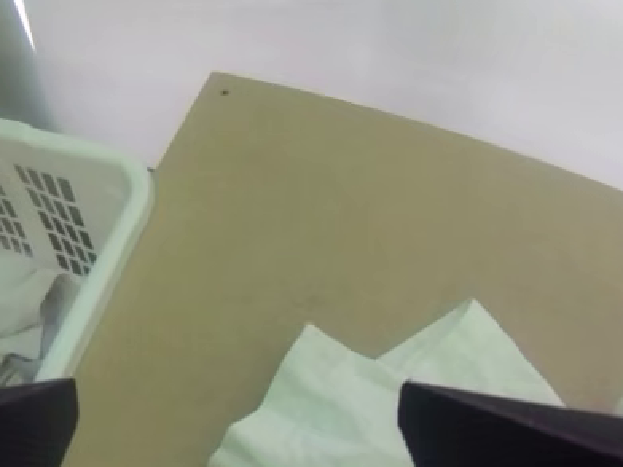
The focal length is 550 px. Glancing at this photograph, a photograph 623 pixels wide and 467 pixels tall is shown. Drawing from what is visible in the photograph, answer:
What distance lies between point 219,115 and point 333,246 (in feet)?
0.570

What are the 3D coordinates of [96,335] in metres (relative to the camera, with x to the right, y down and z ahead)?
(-0.159, 0.076, 0.382)

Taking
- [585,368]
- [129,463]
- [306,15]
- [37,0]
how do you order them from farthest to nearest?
1. [37,0]
2. [306,15]
3. [585,368]
4. [129,463]

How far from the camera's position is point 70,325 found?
1.237 feet

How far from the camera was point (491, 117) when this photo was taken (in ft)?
2.019

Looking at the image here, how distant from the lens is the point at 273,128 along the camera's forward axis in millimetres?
500

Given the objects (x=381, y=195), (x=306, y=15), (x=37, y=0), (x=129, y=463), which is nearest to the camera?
(x=129, y=463)

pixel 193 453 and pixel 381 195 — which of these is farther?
pixel 381 195

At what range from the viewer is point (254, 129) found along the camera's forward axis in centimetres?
49.7

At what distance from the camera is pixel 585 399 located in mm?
380

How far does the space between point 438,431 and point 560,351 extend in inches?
14.16

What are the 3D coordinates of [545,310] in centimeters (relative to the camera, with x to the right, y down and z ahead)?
(19.3, 6.0, 41.9)

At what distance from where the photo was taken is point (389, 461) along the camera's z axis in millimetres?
318

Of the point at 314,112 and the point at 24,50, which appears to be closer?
the point at 314,112

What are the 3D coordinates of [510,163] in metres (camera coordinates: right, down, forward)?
(0.191, -0.067, 0.498)

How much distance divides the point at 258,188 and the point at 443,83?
275 millimetres

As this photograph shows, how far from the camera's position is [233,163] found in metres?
0.475

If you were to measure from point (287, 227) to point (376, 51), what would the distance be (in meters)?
0.270

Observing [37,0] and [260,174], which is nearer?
[260,174]

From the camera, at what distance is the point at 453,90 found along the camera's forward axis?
605 mm

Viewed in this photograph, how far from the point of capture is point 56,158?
471 millimetres

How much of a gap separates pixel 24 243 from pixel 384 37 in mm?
503

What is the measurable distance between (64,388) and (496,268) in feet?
1.301
